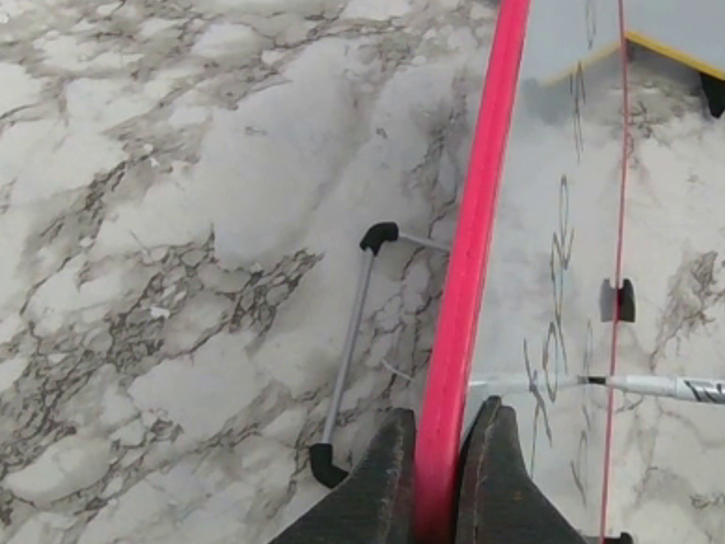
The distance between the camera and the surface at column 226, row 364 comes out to 0.389 meters.
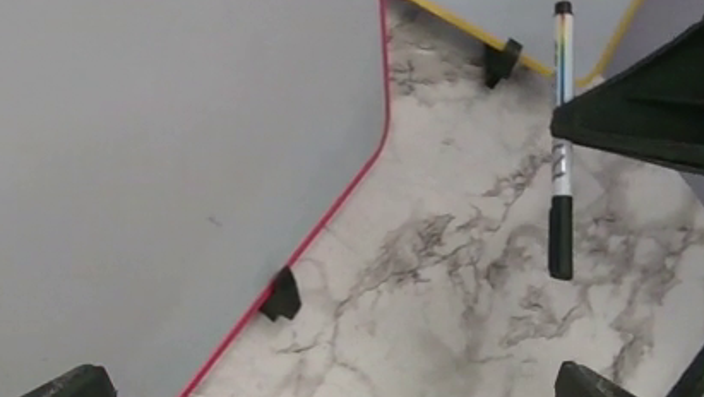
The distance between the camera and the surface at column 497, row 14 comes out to 0.607 meters.
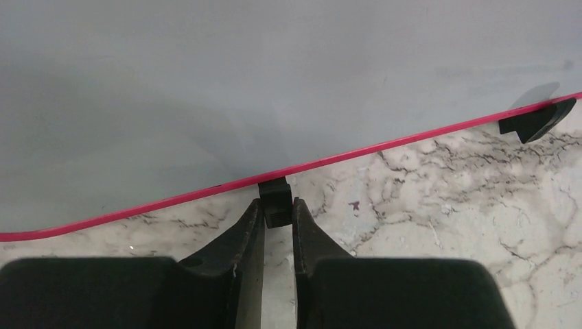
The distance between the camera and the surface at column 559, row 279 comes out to 0.209 meters.
